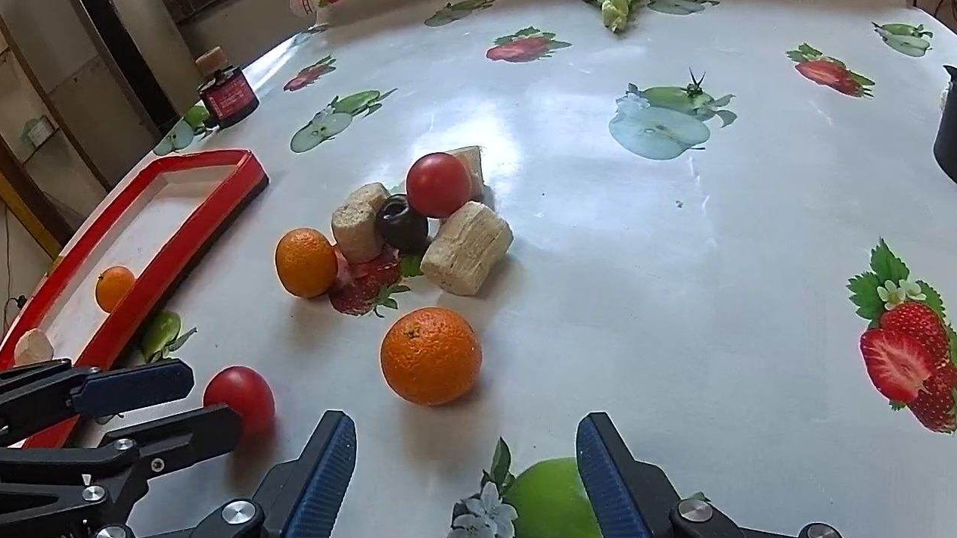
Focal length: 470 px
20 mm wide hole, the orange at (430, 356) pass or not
no

